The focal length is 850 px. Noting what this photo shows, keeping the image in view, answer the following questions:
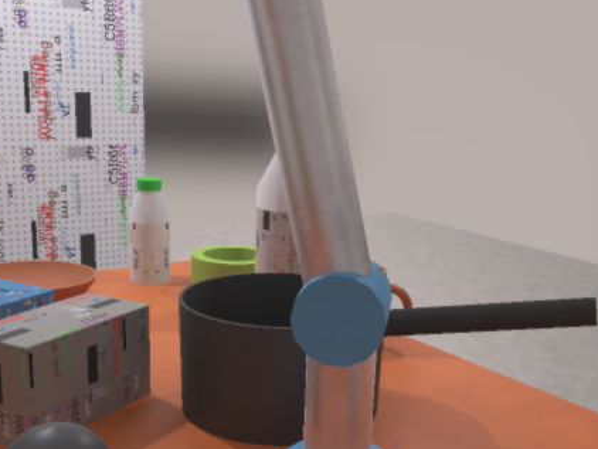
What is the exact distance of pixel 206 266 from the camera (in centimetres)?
102.4

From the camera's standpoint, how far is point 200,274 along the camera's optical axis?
1.032 metres

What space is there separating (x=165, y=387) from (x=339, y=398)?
0.279 meters

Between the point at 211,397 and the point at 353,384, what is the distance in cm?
17.2

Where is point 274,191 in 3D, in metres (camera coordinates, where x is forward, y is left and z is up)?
(0.932, 0.026, 0.035)

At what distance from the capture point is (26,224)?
1.328 meters

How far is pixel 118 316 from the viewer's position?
692mm

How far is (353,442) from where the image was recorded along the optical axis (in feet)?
1.723

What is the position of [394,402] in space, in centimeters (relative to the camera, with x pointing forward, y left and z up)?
(73.1, -8.3, -15.6)

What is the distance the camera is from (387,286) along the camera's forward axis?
1.760 ft

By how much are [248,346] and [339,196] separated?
0.584 feet

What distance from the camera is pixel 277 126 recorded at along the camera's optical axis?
50.0cm

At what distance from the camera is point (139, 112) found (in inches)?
55.23
